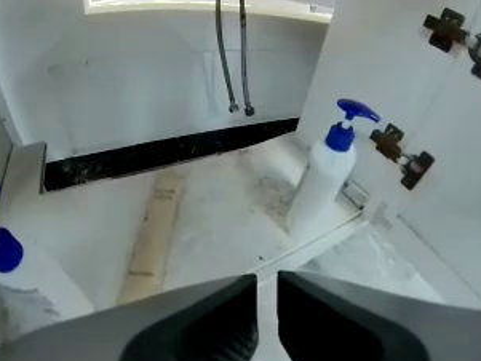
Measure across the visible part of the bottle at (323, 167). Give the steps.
Actual size ≈ 4.6 cm
Opposite edges: (308, 159), (345, 179)
Size in the image = √((345 − 308)² + (179 − 159)²) = 42 px
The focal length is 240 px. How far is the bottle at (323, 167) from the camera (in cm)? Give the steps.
Distance = focal length × actual size ÷ size in the image = 240 × 4.6 ÷ 42 = 26.3 cm
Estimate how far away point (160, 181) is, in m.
0.367
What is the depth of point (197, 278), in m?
0.267
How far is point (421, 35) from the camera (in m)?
0.266
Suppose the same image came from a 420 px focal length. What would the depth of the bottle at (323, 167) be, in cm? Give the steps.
Distance = focal length × actual size ÷ size in the image = 420 × 4.6 ÷ 42 = 46.0 cm
